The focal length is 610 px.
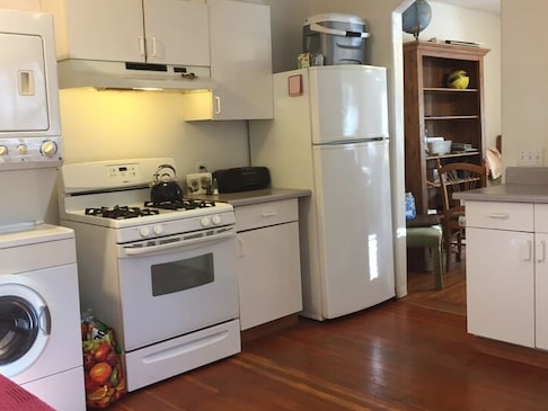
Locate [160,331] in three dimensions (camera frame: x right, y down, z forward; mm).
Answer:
(-581, 648, 3165)

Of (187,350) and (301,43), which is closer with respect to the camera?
(187,350)

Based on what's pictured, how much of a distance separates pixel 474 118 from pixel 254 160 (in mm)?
3022

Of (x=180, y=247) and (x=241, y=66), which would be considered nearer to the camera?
(x=180, y=247)

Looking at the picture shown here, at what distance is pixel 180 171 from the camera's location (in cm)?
399

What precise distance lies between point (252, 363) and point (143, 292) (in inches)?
30.6

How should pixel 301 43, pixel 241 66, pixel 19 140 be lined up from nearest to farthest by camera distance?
pixel 19 140 → pixel 241 66 → pixel 301 43

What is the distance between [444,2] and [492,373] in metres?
4.21

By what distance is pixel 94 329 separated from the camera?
3.02 m

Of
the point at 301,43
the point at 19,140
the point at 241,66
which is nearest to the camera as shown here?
the point at 19,140

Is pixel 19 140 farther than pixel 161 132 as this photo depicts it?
No

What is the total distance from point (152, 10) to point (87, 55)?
49cm

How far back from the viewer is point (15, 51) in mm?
2742

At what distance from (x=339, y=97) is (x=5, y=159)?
2.07 m

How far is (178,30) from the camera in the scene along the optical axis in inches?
139

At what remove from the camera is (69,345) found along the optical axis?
9.13 ft

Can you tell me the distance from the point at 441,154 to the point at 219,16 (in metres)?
2.91

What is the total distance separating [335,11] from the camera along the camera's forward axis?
460 cm

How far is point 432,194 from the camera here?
597 cm

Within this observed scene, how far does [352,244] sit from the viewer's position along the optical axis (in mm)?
4080

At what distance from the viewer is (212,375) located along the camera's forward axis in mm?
3293

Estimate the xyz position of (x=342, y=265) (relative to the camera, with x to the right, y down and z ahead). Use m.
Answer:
(0.45, 0.39, 4.04)

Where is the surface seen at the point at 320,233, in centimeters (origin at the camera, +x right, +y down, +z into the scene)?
(30, 18, 396)
